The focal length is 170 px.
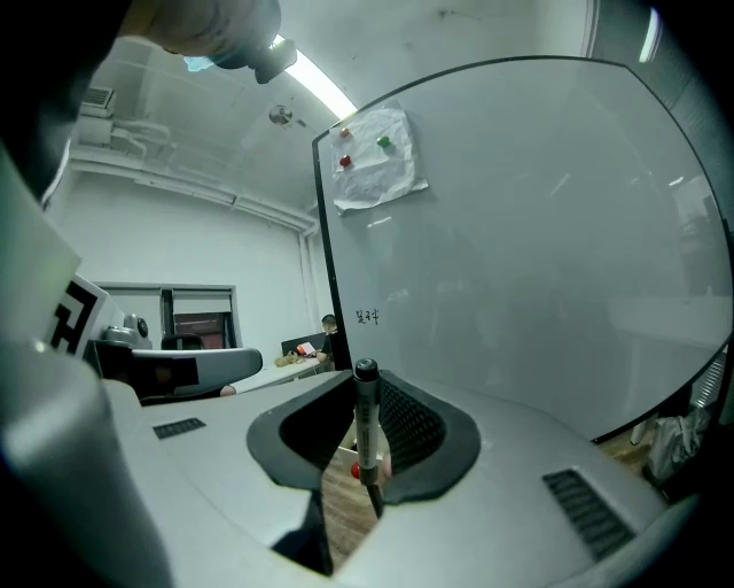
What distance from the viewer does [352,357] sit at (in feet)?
1.142

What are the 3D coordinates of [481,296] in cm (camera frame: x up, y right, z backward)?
(-1.0, 17.4, -23.9)

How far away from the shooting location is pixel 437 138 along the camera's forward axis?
261 mm

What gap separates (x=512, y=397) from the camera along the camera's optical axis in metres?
0.205

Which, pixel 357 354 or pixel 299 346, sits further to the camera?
pixel 299 346

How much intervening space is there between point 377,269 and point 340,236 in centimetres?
12.0

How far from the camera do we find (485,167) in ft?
0.742

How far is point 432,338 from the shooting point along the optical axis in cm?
27.3

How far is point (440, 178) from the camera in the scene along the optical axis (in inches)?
10.39

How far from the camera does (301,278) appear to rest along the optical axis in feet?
8.748

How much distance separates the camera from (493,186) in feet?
0.732

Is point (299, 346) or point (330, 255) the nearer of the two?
point (330, 255)

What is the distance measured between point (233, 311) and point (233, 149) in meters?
2.159

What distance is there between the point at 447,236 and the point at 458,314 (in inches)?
5.02

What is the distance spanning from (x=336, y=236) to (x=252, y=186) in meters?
2.988

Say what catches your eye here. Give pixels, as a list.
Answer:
- marker (366, 426)

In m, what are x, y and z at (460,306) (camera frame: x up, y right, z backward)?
(-0.025, 0.146, -0.254)

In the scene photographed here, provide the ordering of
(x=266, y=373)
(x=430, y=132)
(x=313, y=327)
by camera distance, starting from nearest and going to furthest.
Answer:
(x=430, y=132) → (x=266, y=373) → (x=313, y=327)
